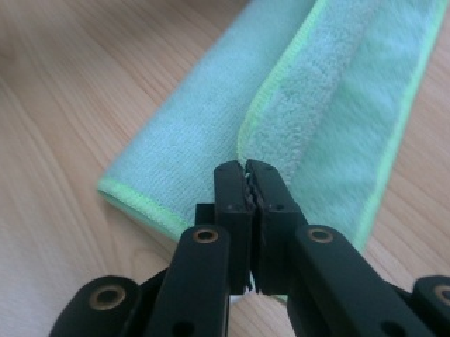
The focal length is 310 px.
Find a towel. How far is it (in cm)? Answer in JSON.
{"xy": [291, 100], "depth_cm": 15.6}
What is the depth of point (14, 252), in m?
0.15
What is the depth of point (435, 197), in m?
0.16
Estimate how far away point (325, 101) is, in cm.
16.9
